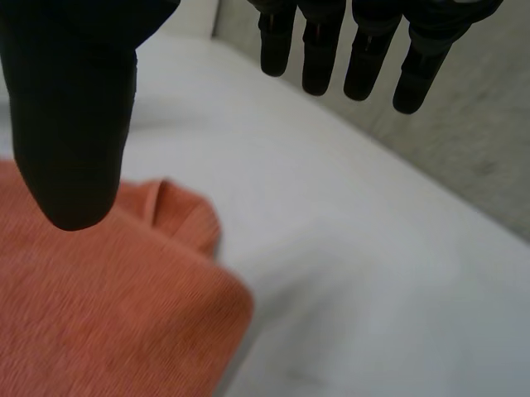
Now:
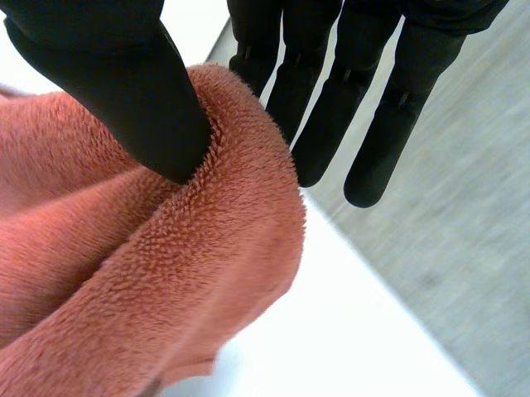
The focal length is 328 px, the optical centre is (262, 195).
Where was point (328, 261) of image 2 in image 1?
[377, 174]
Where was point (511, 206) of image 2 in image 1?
out of view
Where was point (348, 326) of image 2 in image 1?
[406, 224]
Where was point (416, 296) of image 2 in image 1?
[473, 188]
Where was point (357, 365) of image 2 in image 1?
[420, 253]
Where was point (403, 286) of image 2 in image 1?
[458, 181]
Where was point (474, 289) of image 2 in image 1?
out of view
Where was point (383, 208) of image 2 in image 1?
[422, 110]
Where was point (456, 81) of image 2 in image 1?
out of view
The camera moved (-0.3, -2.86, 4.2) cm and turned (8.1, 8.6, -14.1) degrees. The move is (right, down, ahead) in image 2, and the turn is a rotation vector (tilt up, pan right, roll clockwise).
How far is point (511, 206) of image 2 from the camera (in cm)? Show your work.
Match in image 1: out of view, so can't triangulate
Depth by eye ≈ 50.3 cm
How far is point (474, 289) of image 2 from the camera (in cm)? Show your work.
Match in image 1: out of view, so can't triangulate
Depth by eye ≈ 53.3 cm
